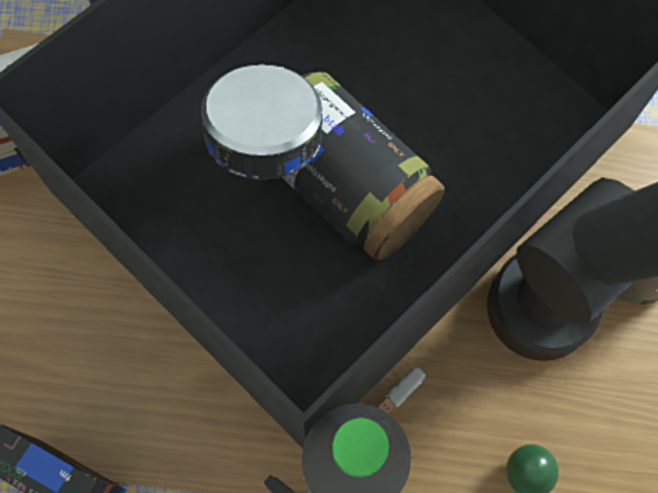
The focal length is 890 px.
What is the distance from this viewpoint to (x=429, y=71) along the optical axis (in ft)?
2.579

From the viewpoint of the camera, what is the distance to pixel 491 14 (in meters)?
0.806

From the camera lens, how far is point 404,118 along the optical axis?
30.36 inches

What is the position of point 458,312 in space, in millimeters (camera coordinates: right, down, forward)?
(106, 53, 718)

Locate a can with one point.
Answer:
(261,122)

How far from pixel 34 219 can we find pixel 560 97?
1.508 feet

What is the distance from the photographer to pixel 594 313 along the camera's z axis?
21.80 inches

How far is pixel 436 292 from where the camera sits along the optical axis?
554 mm

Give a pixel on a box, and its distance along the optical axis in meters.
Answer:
(50, 476), 0.590 meters

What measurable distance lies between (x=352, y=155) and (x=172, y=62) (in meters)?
0.178

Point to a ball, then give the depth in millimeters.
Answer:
[532,471], 638 millimeters

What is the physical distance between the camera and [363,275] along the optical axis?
28.51 inches

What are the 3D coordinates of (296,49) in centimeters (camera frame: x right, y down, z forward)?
(-2.8, -17.4, 79.2)

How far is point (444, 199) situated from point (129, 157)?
0.266m

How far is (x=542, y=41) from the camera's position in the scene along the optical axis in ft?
2.559

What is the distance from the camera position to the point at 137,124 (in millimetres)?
764
